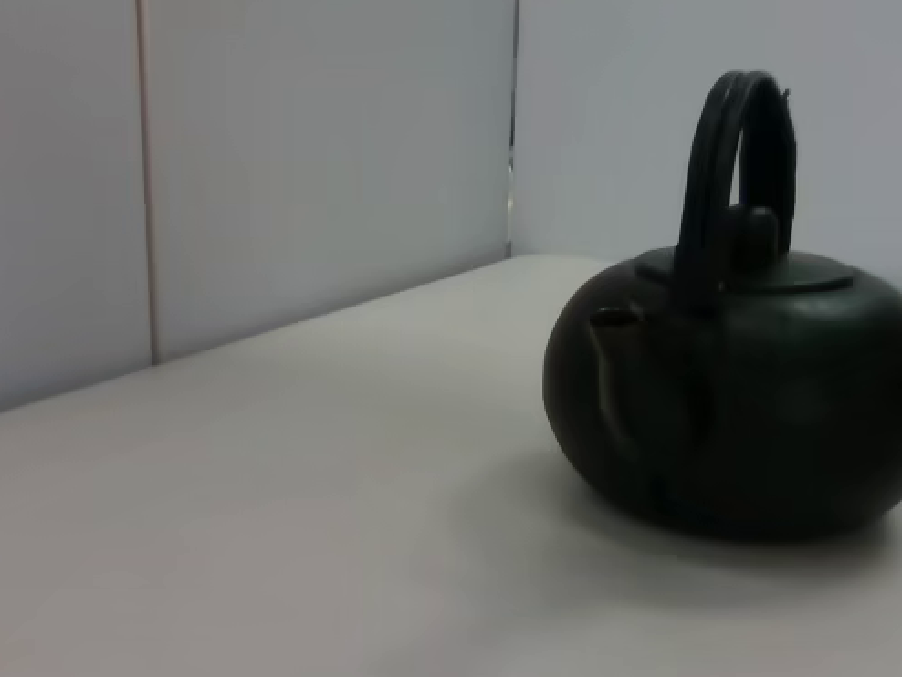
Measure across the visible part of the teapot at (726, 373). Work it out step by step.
Actual size ≈ 15.2 cm
Edges: (726, 75), (726, 537)
Size in pixels = 537 − 75 = 462 px
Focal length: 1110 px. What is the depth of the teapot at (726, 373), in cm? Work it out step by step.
Depth = focal length × actual size ÷ size in pixels = 1110 × 15.2 ÷ 462 = 36.5 cm
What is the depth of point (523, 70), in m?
0.89
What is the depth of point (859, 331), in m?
0.35
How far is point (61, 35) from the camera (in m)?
0.53
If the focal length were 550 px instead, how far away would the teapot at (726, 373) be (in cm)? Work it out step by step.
Depth = focal length × actual size ÷ size in pixels = 550 × 15.2 ÷ 462 = 18.1 cm
